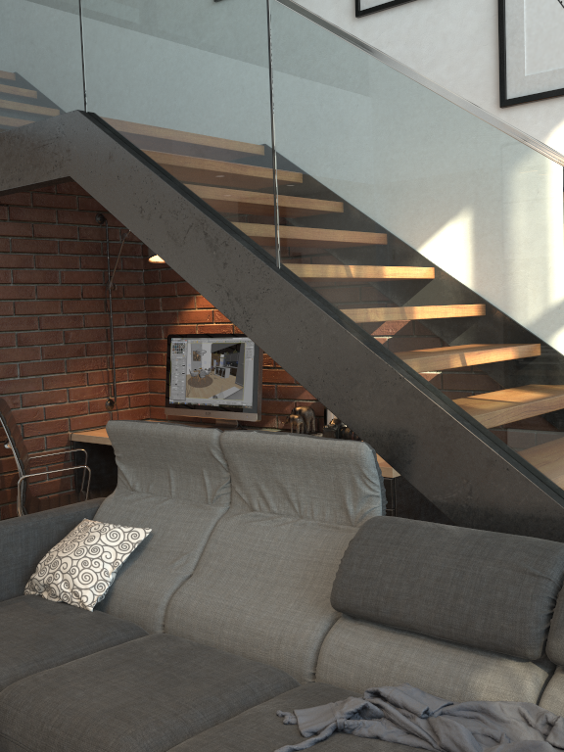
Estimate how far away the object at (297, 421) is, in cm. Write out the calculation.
Endpoints: (280, 427), (319, 427)
Actual span ~ 19.9 cm
Span in pixels = 319 - 280 = 39 px
Focal length ~ 870 px
Depth = focal length * actual span / span in pixels = 870 * 19.9 / 39 = 443.9 cm
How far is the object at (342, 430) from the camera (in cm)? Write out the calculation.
Endpoints: (323, 435), (361, 439)
Actual span ~ 18.3 cm
Span in pixels = sqrt((361 - 323)**2 + (439 - 435)**2) = 38 px
Depth = focal length * actual span / span in pixels = 870 * 18.3 / 38 = 419.0 cm
